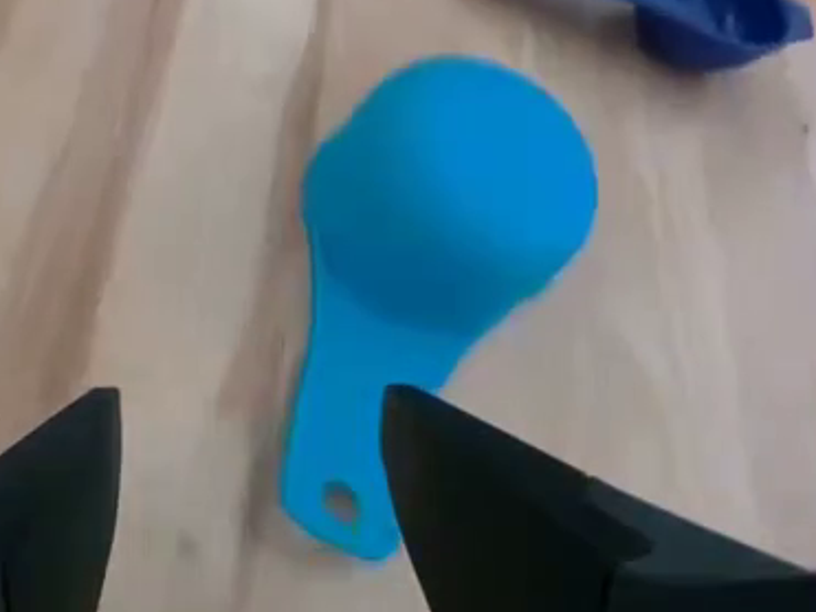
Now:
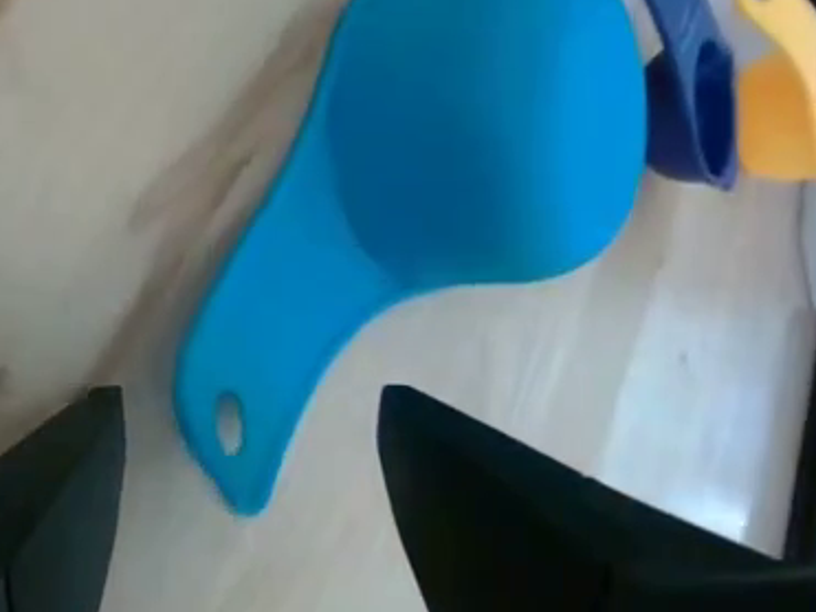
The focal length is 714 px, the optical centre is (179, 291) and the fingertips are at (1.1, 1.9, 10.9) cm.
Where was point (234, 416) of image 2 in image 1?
[344, 497]
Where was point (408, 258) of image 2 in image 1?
[446, 323]
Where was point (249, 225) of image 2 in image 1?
[307, 368]
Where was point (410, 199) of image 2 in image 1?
[410, 287]
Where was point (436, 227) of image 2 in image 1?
[442, 294]
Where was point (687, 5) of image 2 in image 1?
out of view
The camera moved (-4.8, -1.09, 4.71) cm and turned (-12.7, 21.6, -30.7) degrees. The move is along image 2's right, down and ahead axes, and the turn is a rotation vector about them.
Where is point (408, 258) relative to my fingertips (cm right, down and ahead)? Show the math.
Match in image 1: (446, 323)
Lens distortion: small
Corrected for the turn = (446, 323) rotated by (12.7, -21.6, 30.7) degrees = (167, 228)
Disparity in x = 167 − 408 = -241 px
Pixels from centre = 167 − 179 = -12 px
Depth = (focal length × move right − pixels from centre × move ahead) ÷ disparity = (714 × (-4.8) − (-12) × 4.71) ÷ (-241) = (-3427.2 − (-56.52)) ÷ (-241) = -3370.68 ÷ (-241) = 14.0 cm
Right of the camera = (x − centre x) × depth ÷ focal length = (408 − 179) × 14.0 ÷ 714 = 4.5 cm
Down from the camera = (y − centre y) × depth ÷ focal length = (258 − 291) × 14.0 ÷ 714 = -0.6 cm
From the fingertips = (right, down, depth) − fingertips = (4.5, -0.6, 14.0) − (1.1, 1.9, 10.9) = (3.4, -2.5, 3.1) cm
Between the fingers? no
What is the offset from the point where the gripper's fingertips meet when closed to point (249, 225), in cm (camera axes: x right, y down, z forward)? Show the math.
Match in image 1: (307, 368)
Lens distortion: small
Corrected for the turn = (307, 368) rotated by (12.7, -21.6, 30.7) degrees = (31, 198)
Disparity in x = 31 − 249 = -218 px
Pixels from centre = 31 − 179 = -148 px
Depth = (focal length × move right − pixels from centre × move ahead) ÷ disparity = (714 × (-4.8) − (-148) × 4.71) ÷ (-218) = (-3427.2 − (-697.08)) ÷ (-218) = -2730.12 ÷ (-218) = 12.5 cm
Right of the camera = (x − centre x) × depth ÷ focal length = (249 − 179) × 12.5 ÷ 714 = 1.2 cm
Down from the camera = (y − centre y) × depth ÷ focal length = (225 − 291) × 12.5 ÷ 714 = -1.2 cm
From the fingertips = (right, down, depth) − fingertips = (1.2, -1.2, 12.5) − (1.1, 1.9, 10.9) = (0.1, -3.1, 1.6) cm
Between the fingers? no
